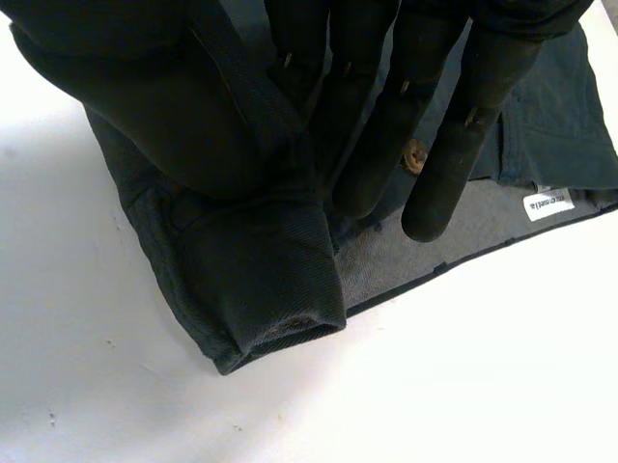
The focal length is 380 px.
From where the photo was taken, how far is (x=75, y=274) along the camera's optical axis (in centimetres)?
11.9

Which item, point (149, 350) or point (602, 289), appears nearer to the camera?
point (149, 350)

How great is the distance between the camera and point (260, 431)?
0.132 meters

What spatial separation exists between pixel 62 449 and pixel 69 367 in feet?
0.073

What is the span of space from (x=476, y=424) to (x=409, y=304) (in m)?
0.065

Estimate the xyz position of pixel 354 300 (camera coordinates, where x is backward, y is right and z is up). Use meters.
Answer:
(-0.163, 0.021, -0.031)

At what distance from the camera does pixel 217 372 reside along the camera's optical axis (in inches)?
5.11

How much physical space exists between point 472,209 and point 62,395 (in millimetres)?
206

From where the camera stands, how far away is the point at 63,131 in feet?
0.412

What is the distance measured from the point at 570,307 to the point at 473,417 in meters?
0.119

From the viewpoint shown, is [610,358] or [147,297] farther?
[610,358]

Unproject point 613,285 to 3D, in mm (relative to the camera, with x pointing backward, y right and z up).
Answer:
(-275, 225, -41)

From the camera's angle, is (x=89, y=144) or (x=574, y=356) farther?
(x=574, y=356)

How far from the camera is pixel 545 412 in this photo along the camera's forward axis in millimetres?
203

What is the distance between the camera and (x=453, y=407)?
171mm

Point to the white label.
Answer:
(547, 203)

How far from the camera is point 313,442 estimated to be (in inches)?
5.47

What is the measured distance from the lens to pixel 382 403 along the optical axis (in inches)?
6.06
